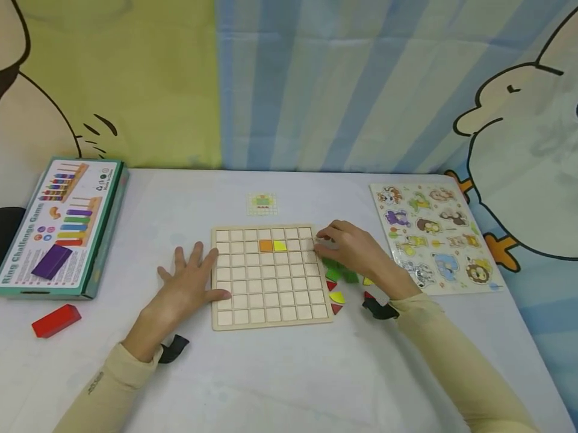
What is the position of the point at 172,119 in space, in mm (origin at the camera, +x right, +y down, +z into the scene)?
(-226, -209, 525)

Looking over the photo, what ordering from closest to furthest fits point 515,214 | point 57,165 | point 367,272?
1. point 367,272
2. point 57,165
3. point 515,214

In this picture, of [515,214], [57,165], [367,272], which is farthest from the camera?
[515,214]

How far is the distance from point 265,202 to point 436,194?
432mm

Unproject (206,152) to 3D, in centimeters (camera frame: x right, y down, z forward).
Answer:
(-18.6, -16.1, 62.0)

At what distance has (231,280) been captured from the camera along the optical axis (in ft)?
1.747

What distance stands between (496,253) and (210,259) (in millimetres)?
640

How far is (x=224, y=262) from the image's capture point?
548 mm

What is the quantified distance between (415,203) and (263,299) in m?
0.447

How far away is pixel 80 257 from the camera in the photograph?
448mm

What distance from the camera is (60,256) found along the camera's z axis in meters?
0.429

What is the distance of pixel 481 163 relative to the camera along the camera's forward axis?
724mm

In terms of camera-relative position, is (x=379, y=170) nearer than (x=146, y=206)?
No

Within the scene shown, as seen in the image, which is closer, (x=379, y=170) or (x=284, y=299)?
(x=284, y=299)

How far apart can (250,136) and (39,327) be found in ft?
1.719

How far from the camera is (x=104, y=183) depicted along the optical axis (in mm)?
525

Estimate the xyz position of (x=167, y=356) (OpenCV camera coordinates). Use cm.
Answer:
(-18.0, 23.2, 40.2)

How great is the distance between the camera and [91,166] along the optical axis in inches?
21.19

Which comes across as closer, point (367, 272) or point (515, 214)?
point (367, 272)

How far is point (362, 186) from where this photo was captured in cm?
71.2

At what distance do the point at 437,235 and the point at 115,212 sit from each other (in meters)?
0.700

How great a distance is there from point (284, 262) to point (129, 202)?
1.167 ft

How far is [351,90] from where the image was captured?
1.747 ft
